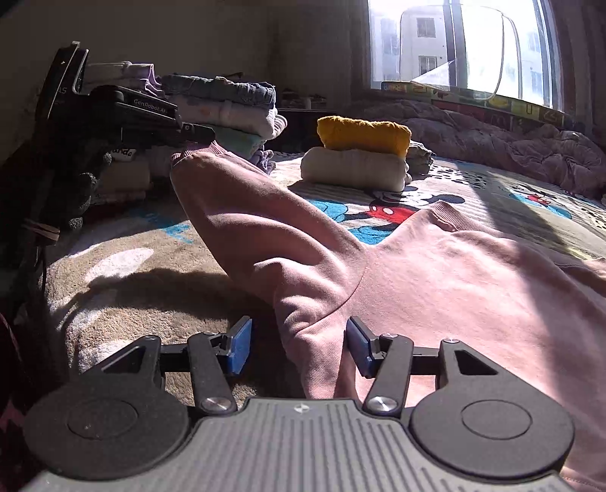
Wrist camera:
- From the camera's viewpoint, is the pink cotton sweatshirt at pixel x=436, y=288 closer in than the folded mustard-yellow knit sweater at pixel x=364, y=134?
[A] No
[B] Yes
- B
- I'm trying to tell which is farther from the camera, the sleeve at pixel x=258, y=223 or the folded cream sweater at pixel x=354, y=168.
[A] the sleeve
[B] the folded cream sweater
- B
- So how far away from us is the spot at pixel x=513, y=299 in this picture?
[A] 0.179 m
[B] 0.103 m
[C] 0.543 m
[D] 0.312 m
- A
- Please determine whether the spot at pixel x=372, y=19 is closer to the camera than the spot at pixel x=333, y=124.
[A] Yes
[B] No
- B
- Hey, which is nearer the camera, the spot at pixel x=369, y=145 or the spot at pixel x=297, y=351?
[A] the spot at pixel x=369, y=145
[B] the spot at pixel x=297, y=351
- B
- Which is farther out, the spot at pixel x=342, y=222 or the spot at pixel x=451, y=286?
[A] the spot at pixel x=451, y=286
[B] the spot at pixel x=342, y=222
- B
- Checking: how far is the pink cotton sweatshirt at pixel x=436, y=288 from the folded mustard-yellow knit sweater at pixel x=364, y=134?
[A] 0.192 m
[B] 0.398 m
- B
